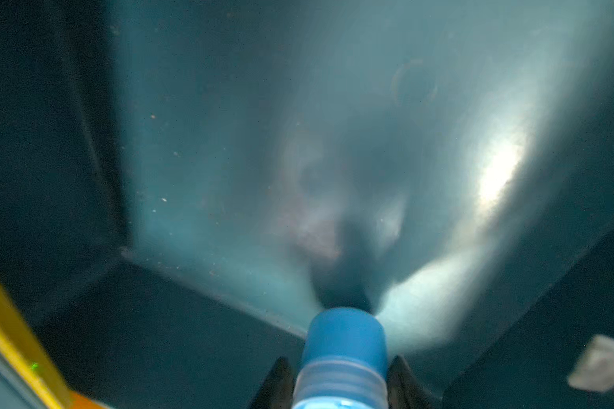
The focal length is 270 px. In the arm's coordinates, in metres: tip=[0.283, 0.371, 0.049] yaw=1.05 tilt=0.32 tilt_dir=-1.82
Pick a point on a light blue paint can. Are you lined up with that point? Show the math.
Light blue paint can: pixel (342, 378)
Spot straight below the gripper: (336, 375)
Gap right in the picture ≈ 0.005 m
Gap up in the picture ≈ 0.014 m
Picture right, in the arm's axes = (cos(yaw), sin(yaw)) = (cos(1.05), sin(1.05)) = (0.498, 0.867)
Picture up, in the arm's axes = (-sin(yaw), cos(yaw)) = (-0.867, 0.498)
Move = gap right · picture right + gap up · picture up = 0.005 · (0.498, 0.867) + 0.014 · (-0.867, 0.498) = (-0.010, 0.011) m
Goal = tip + move = (0.283, 0.371) + (-0.010, 0.011) = (0.273, 0.382) m
Distance to move = √((-0.010)² + 0.011²) = 0.015 m
Lined up (within 0.02 m)? 0.015 < 0.02, so yes
